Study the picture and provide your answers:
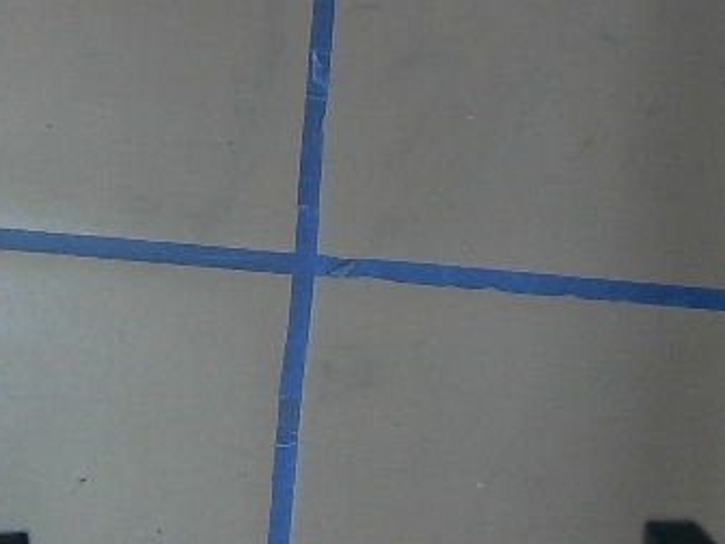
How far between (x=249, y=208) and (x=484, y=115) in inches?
4.55

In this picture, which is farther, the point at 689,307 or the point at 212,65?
the point at 689,307

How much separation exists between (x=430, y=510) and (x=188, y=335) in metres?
0.139

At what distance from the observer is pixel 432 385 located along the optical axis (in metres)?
0.477

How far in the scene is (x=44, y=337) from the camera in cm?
45.8

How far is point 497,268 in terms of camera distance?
1.550 feet

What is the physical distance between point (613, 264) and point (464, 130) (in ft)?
0.302

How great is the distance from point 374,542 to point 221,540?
7.2cm

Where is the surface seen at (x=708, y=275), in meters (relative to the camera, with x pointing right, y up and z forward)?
(0.158, -0.001, 0.481)

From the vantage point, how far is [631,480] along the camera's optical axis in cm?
49.0

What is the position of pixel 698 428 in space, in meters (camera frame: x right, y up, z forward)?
(0.154, -0.071, 0.490)

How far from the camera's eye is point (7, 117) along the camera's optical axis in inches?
17.47

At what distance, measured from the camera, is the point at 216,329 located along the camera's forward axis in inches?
18.30

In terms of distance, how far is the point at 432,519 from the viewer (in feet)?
1.591

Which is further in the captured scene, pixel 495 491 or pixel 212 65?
pixel 495 491

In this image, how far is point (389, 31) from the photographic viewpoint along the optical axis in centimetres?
45.4

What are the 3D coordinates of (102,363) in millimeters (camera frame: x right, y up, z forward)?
(-121, -43, 462)

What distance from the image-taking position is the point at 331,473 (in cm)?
47.8

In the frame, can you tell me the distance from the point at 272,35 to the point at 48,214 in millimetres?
132

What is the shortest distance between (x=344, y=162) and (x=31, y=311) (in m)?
0.161
